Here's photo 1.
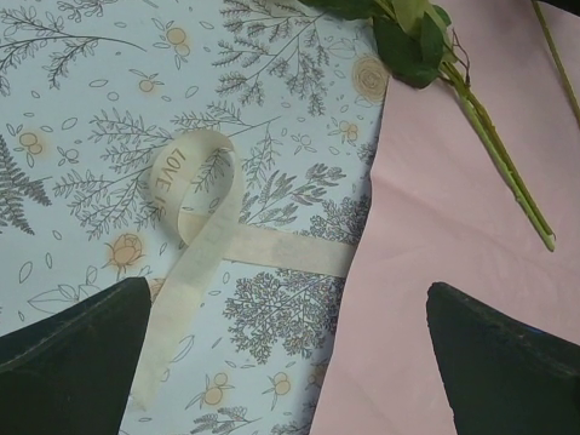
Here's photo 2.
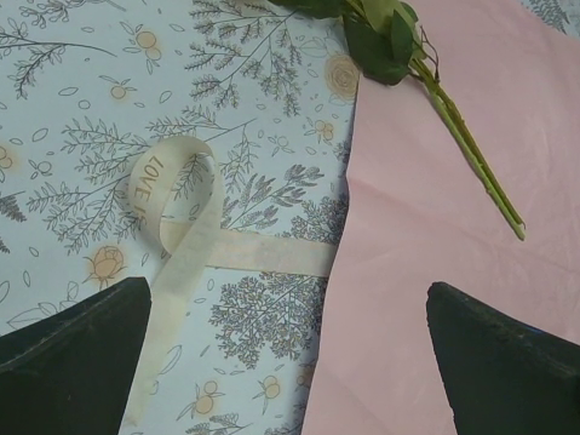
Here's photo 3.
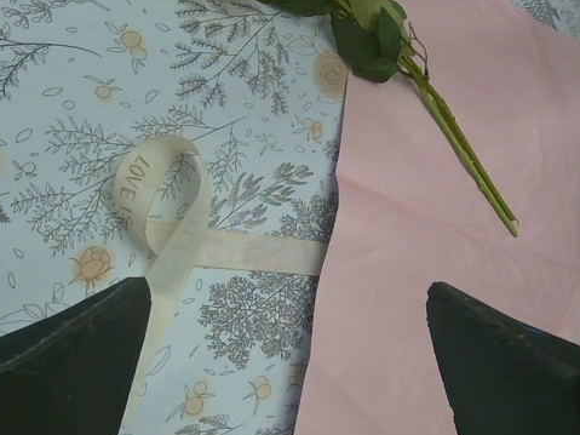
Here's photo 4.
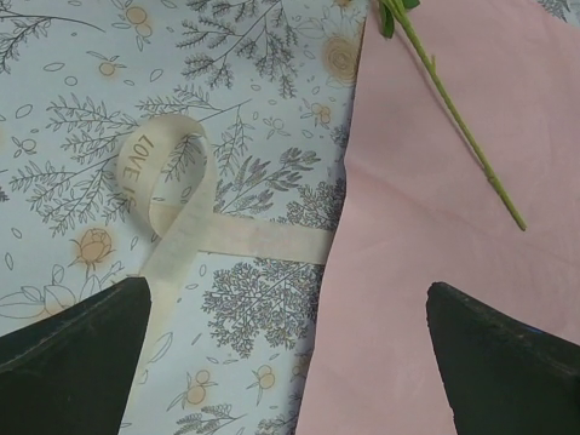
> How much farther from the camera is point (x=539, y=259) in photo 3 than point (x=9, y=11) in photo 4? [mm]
203
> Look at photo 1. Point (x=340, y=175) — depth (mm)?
359
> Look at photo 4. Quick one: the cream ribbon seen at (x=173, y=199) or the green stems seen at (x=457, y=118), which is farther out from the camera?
green stems
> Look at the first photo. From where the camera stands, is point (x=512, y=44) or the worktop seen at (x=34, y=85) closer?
worktop seen at (x=34, y=85)
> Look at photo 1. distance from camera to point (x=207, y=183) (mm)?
314
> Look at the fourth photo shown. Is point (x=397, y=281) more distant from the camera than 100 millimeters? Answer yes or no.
yes
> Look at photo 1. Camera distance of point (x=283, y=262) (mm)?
329
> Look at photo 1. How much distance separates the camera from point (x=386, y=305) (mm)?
353
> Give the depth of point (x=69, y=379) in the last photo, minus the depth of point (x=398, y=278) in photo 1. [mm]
-265
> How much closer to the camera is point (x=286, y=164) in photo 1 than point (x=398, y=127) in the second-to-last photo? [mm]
65
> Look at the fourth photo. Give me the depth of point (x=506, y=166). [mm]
452
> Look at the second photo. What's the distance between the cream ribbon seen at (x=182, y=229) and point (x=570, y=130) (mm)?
453
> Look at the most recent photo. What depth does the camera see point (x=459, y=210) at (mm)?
412
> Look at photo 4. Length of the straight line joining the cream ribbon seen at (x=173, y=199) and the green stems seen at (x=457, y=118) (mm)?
265
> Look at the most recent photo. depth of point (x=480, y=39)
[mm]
462
